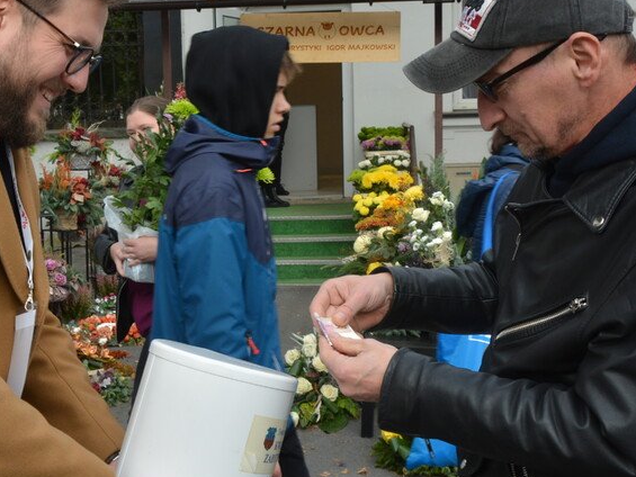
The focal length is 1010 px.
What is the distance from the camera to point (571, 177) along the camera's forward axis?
1.88 metres

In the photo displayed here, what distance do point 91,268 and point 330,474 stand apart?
4.52m

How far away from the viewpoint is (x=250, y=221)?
10.1ft

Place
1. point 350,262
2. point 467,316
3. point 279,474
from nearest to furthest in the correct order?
point 467,316 → point 279,474 → point 350,262

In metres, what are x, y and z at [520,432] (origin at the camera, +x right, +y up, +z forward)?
(0.33, -0.32, 1.68)

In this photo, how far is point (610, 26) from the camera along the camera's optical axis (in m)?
1.79

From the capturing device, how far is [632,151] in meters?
1.74

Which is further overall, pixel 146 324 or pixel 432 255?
pixel 432 255

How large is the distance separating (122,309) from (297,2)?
6.21 metres

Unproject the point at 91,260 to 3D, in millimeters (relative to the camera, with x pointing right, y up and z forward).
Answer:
(-2142, -207, 9405)

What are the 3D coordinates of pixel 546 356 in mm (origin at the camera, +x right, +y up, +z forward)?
(391, -203, 1780)

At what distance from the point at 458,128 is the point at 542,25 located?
12.9 meters

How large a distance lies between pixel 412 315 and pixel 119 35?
1348 cm

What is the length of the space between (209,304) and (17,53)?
1.25m

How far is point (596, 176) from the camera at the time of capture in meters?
1.80

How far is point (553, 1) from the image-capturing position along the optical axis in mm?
1751

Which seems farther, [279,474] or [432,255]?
[432,255]

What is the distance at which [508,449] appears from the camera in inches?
67.0

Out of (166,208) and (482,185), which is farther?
(482,185)

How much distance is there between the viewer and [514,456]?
1.70 m

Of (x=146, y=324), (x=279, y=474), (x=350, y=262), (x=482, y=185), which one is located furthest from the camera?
(x=350, y=262)

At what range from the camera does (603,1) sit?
1.77m

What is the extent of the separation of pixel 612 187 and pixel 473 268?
0.68 meters
